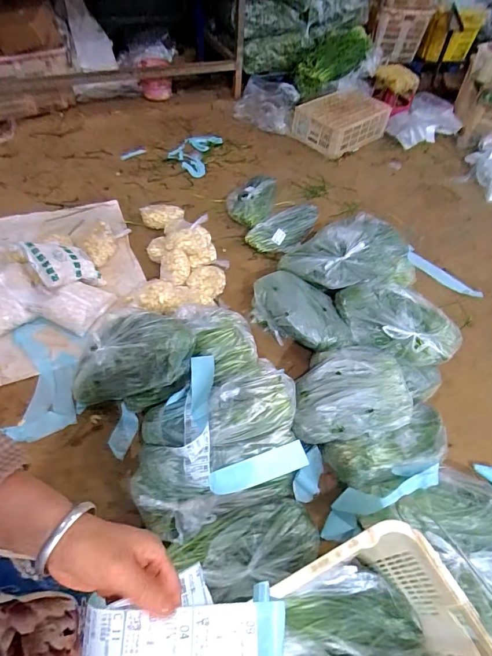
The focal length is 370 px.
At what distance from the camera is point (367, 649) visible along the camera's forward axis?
82.8 centimetres

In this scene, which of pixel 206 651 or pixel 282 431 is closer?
pixel 206 651

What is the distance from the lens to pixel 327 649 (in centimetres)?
79.6

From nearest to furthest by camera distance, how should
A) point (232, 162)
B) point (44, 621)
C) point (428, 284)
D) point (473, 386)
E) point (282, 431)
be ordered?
point (44, 621)
point (282, 431)
point (473, 386)
point (428, 284)
point (232, 162)

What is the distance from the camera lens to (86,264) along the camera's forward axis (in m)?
1.489

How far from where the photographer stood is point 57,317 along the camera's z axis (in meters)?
1.370

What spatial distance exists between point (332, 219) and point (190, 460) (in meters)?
1.534

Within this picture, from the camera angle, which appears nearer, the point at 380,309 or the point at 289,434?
the point at 289,434

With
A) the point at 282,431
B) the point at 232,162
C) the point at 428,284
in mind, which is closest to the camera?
the point at 282,431

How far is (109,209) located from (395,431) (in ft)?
5.186

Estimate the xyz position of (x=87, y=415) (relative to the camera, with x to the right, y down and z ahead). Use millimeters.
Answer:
(-530, 294, 1230)

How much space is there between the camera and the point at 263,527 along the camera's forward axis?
0.990 metres

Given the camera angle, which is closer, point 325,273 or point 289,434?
point 289,434

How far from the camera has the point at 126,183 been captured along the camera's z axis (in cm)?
201.2

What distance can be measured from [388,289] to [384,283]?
3.2 centimetres

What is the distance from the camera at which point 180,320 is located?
126.1 cm

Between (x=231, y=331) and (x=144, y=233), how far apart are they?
2.710 ft

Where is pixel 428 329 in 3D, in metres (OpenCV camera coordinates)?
(0.664, 0.005, 1.336)

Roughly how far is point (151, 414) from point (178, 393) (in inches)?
3.87

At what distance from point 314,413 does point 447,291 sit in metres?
1.064

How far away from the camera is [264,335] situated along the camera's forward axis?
1472 millimetres

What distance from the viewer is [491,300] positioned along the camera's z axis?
1.752m

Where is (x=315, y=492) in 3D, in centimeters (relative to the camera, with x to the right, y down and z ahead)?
(21.3, 50.6, 113.3)
